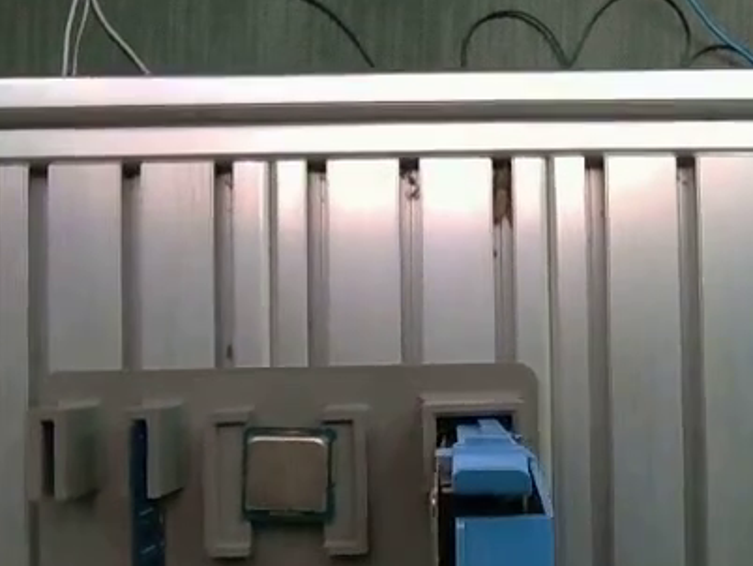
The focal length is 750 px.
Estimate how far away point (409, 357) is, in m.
0.320
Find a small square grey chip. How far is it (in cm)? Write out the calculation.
Location: (287, 460)
Edge pixels: (244, 474), (330, 474)
Apparent span = 330 - 244 = 86 px
Actual span ~ 3.4 cm
Distance from the camera = focal length * actual span / apparent span = 750 * 3.4 / 86 = 29.7 cm
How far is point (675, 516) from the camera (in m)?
0.318
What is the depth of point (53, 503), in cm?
30.9
